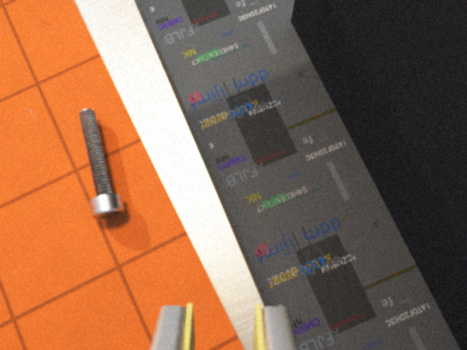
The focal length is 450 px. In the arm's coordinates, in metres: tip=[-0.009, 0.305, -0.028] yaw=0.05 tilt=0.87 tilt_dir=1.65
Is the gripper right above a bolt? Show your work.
Bolt: at (99, 171)
Where the gripper would land if lowered straight down: (227, 317)
Error right in the picture ~ -0.045 m
Error up in the picture ~ 0.050 m
Picture right, in the arm's axes = (cos(yaw), sin(yaw)) = (cos(0.05), sin(0.05)) = (0.999, 0.050)
Picture up, in the arm's axes = (-sin(yaw), cos(yaw)) = (-0.050, 0.999)
Move = error right * picture right + error up * picture up = -0.045 * (0.999, 0.050) + 0.050 * (-0.050, 0.999) = (-0.047, 0.048) m
Goal = tip + move = (-0.009, 0.305) + (-0.047, 0.048) = (-0.056, 0.353) m
Distance to move = sqrt((-0.047)**2 + 0.048**2) = 0.067 m
Lined up (within 0.02 m)? 0.067 >= 0.02, so no
